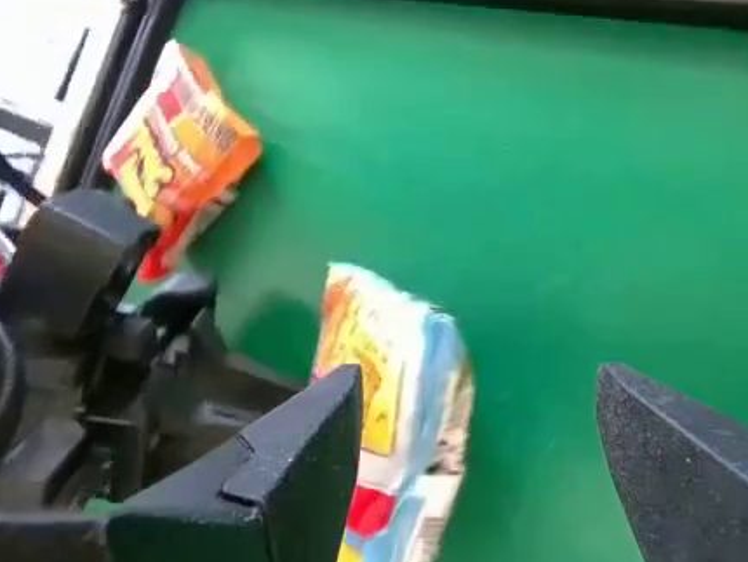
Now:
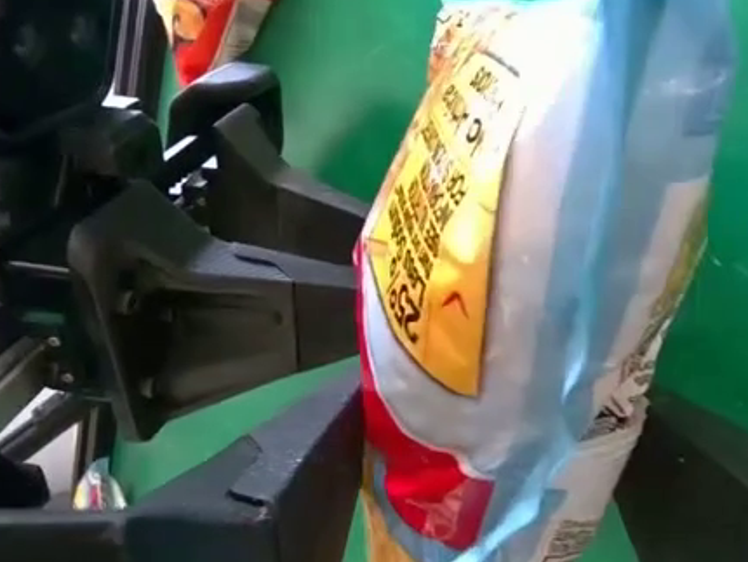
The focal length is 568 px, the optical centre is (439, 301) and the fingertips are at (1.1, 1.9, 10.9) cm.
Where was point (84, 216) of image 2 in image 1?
[135, 390]
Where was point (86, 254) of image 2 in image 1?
[141, 410]
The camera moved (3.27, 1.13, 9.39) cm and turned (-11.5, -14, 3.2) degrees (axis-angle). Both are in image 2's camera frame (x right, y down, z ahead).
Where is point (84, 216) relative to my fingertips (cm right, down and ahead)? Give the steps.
Match in image 1: (135, 390)
Lens distortion: small
Without the rotation = (135, 390) rotated by (11.5, 14, -3.2) degrees = (300, 283)
Disparity in x = 300 − 84 = 216 px
Pixels from centre = 300 − 439 = -139 px
Depth = (focal length × move right − pixels from centre × move ahead) ÷ disparity = (568 × 3.27 − (-139) × 9.39) ÷ 216 = (1857.36 − (-1305.21)) ÷ 216 = 3162.57 ÷ 216 = 14.6 cm
Right of the camera = (x − centre x) × depth ÷ focal length = (84 − 439) × 14.6 ÷ 568 = -9.1 cm
Down from the camera = (y − centre y) × depth ÷ focal length = (216 − 301) × 14.6 ÷ 568 = -2.2 cm
Offset = (right, down, depth) − fingertips = (-9.1, -2.2, 14.6) − (1.1, 1.9, 10.9) = (-10.2, -4.1, 3.7) cm
Would the fingertips close on that exact spot? no
